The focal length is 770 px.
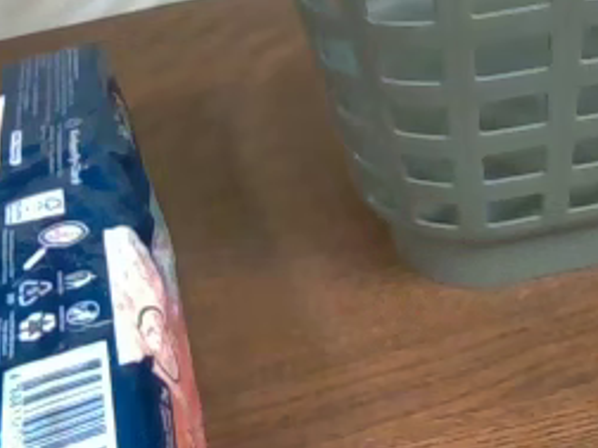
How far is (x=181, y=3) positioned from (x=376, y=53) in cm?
39.1

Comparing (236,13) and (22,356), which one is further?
(236,13)

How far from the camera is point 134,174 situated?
0.33m

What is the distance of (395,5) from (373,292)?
13.6 centimetres

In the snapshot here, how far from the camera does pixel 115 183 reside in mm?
310

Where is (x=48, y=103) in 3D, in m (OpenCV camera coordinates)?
(-0.113, -0.055, 0.357)

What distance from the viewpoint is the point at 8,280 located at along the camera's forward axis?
0.27 m

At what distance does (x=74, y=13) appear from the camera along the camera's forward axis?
0.60 metres

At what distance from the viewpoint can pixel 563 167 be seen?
26.2 cm

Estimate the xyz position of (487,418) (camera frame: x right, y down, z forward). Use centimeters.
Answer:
(6.8, 6.9, 27.5)

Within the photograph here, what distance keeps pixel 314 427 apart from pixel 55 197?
0.13 m

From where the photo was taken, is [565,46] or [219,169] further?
[219,169]

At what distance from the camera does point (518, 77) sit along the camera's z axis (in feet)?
0.75

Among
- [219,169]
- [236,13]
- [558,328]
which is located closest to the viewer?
[558,328]

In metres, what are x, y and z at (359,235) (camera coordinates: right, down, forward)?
(0.029, 0.005, 0.360)

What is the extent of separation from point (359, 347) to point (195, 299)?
0.08m

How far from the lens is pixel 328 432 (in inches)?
11.23

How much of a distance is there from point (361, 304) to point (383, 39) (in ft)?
0.42

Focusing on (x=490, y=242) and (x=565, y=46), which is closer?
(x=565, y=46)

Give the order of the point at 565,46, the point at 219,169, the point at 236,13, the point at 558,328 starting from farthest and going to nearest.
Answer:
the point at 236,13 > the point at 219,169 > the point at 558,328 > the point at 565,46

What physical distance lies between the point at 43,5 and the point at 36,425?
0.46 m

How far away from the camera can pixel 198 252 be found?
1.230 feet

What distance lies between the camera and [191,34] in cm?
55.4
